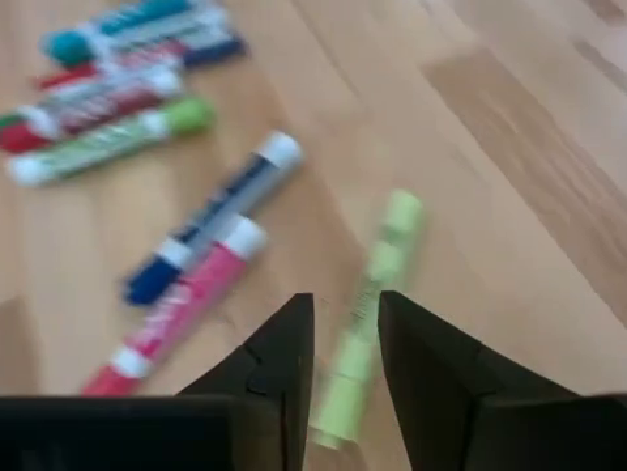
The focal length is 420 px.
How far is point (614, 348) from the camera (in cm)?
18.7
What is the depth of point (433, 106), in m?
0.253
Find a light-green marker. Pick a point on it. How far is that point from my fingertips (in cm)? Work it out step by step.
Where the fingertips would meet: pixel (350, 313), depth ≈ 11.0 cm
Light-green marker: pixel (182, 118), depth ≈ 25.5 cm
Forward = object depth - fingertip depth = 25.5 - 11.0 = 14.5 cm
Right of the fingertips ≈ -8.8 cm
Down from the fingertips ≈ -9.2 cm
Total distance = √(forward² + right² + down²) = √(14.5² + (-8.8)² + (-9.2)²) = 19.3 cm
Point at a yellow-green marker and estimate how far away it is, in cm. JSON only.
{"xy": [336, 423], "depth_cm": 17.2}
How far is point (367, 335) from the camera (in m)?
0.186
